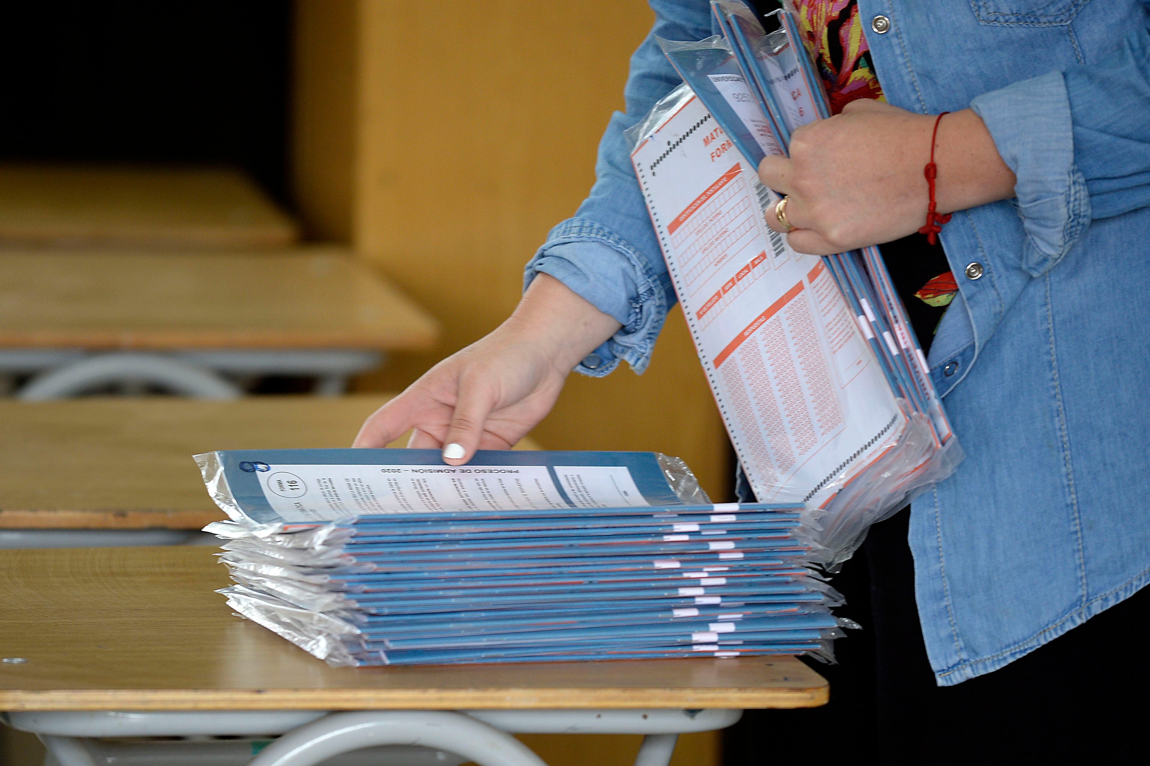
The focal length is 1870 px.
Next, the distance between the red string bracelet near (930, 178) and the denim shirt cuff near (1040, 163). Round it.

5 centimetres.

